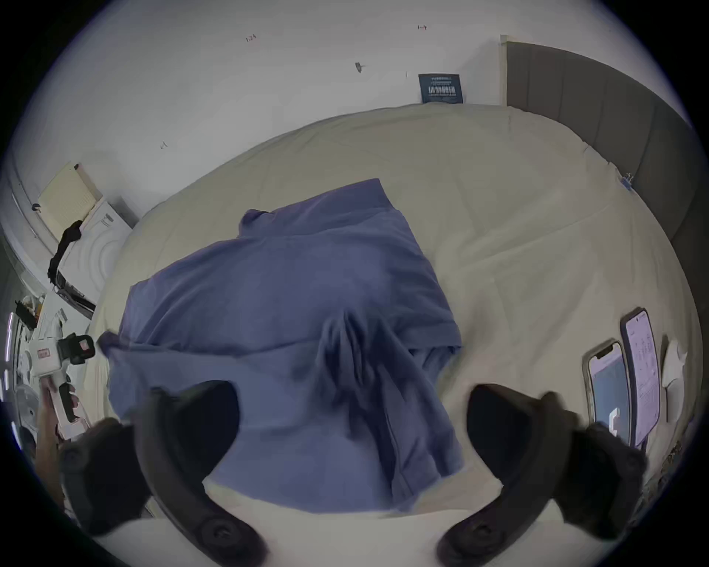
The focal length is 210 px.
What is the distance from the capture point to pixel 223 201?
40.9 cm

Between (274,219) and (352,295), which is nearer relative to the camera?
(352,295)

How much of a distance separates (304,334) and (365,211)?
0.15 meters

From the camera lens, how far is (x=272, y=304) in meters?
0.20

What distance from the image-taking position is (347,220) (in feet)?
0.77

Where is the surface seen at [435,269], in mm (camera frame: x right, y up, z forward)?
(78, 14, 193)

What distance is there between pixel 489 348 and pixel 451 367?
37 millimetres

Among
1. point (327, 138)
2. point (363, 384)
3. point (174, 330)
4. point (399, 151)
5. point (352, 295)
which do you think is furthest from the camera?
point (327, 138)

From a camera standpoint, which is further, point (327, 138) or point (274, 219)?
point (327, 138)

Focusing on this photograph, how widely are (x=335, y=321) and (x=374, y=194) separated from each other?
6.33 inches

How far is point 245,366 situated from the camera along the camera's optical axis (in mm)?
198

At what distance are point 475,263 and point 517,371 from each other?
0.11m

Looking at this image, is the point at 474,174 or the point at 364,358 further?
the point at 474,174

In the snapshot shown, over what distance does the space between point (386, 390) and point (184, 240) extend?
0.49 m

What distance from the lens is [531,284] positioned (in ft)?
0.51

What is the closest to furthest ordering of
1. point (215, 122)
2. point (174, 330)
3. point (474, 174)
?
1. point (174, 330)
2. point (474, 174)
3. point (215, 122)

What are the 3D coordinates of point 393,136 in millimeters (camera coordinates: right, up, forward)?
(84, 324, 381)

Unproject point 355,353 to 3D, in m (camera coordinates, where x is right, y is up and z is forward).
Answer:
(0.000, -0.056, 0.164)

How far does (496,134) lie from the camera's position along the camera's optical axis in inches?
12.25

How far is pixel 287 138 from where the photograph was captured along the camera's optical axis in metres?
0.59

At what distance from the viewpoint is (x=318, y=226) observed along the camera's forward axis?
239 mm

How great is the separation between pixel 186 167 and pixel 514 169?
1.28 metres

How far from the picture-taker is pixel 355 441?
0.14 meters
